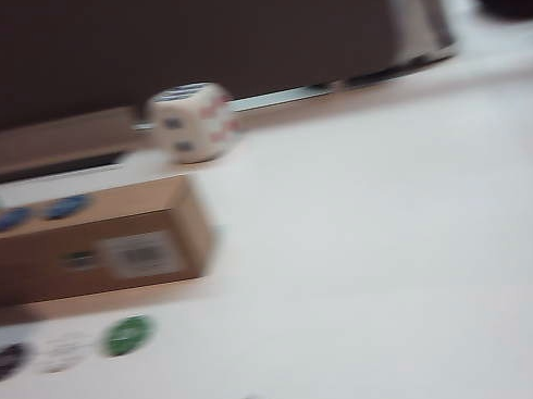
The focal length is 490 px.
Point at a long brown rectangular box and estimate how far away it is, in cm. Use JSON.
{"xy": [75, 240], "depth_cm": 40.5}
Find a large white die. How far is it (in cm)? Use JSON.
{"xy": [191, 119], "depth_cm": 60.3}
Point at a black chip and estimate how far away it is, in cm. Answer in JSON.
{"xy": [2, 363], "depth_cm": 37.9}
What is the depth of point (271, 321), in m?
0.344
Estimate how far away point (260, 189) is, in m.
0.529
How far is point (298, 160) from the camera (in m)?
0.571
